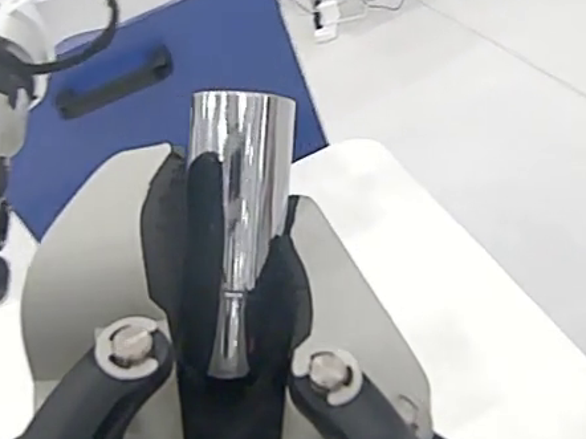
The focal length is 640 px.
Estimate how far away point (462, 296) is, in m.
0.524
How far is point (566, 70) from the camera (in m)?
1.681
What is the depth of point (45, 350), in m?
0.091
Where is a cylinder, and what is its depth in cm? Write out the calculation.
Pixel: (241, 131)
Endpoints: (218, 377), (245, 92)
Apparent size = √((245 − 218)² + (377 − 92)²) = 286 px
Physical size ≈ 5.1 cm
Depth = focal length × physical size / apparent size = 640 × 5.1 / 286 = 11.4 cm
